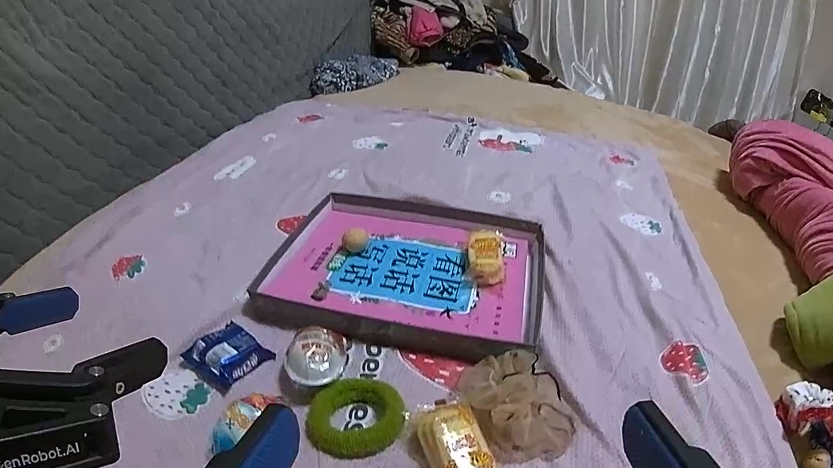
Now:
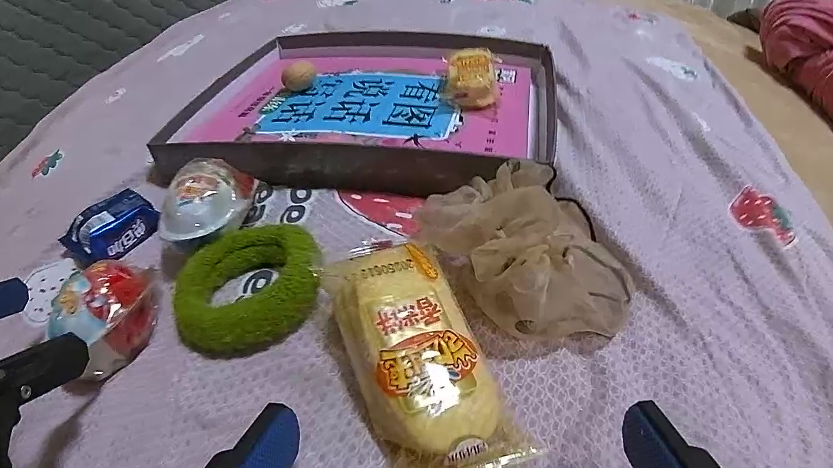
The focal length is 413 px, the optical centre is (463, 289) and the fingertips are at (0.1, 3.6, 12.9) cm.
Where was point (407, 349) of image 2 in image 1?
[461, 460]
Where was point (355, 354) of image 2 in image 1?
[433, 461]
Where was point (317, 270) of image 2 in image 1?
[405, 414]
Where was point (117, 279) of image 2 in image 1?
[263, 404]
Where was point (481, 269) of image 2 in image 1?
[496, 418]
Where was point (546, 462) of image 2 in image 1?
out of view
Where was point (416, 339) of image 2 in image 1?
[465, 455]
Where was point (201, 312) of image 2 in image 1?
[335, 433]
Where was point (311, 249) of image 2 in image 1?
[399, 400]
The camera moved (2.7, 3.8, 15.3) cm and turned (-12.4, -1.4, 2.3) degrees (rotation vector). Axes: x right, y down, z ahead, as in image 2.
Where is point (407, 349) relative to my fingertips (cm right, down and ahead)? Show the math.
In image 1: (461, 460)
Lens distortion: small
Corrected for the turn = (461, 460) rotated by (12.4, 1.4, -2.3) degrees = (476, 362)
Disparity in x = 476 - 407 = 69 px
Pixels from centre = 476 - 463 = 13 px
Depth = (focal length × move right - pixels from centre × move ahead) / disparity = (413 × 2.7 - 13 × 15.3) / 69 = (1115.1 - 198.9) / 69 = 916.2 / 69 = 13.3 cm
Right of the camera = (x - centre x) × depth / focal length = (407 - 463) × 13.3 / 413 = -1.8 cm
Down from the camera = (y - centre y) × depth / focal length = (349 - 289) × 13.3 / 413 = 1.9 cm
From the fingertips = (right, down, depth) - fingertips = (-1.8, 1.9, 13.3) - (0.1, 3.6, 12.9) = (-1.9, -1.7, 0.4) cm
If I closed now, would that point be between the fingertips? maybe
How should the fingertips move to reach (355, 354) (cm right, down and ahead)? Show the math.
In image 1: (433, 461)
Lens distortion: small
Corrected for the turn = (433, 461) rotated by (12.4, 1.4, -2.3) degrees = (449, 364)
Disparity in x = 449 - 355 = 94 px
Pixels from centre = 449 - 463 = -14 px
Depth = (focal length × move right - pixels from centre × move ahead) / disparity = (413 × 2.7 - (-14) × 15.3) / 94 = (1115.1 - (-214.2)) / 94 = 1329.3 / 94 = 14.1 cm
Right of the camera = (x - centre x) × depth / focal length = (355 - 463) × 14.1 / 413 = -3.7 cm
Down from the camera = (y - centre y) × depth / focal length = (354 - 289) × 14.1 / 413 = 2.2 cm
From the fingertips = (right, down, depth) - fingertips = (-3.7, 2.2, 14.1) - (0.1, 3.6, 12.9) = (-3.8, -1.4, 1.2) cm
If I closed now, would that point be between the fingertips? maybe
